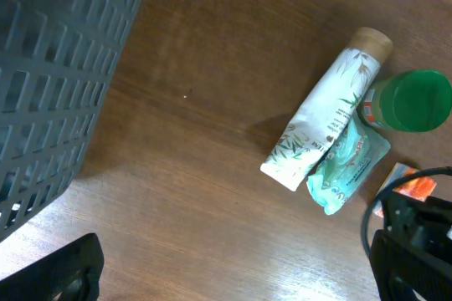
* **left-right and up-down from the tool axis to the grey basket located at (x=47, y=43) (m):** left by 0.12, up by 0.06
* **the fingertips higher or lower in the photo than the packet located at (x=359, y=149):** lower
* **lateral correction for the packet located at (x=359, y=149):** right
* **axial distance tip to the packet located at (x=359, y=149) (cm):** 22
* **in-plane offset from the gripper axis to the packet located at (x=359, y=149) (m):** right by 0.15, down by 0.07
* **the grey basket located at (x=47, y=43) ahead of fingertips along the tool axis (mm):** 118
